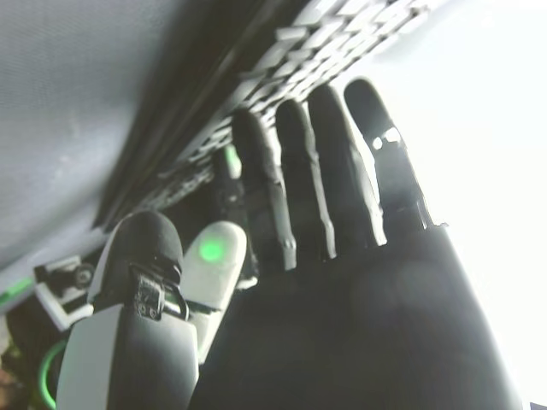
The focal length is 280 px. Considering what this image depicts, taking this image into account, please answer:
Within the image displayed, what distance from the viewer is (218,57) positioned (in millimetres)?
97

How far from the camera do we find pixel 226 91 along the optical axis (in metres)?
0.12

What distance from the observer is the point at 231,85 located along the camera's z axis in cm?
11.3

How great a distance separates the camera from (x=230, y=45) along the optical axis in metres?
0.09
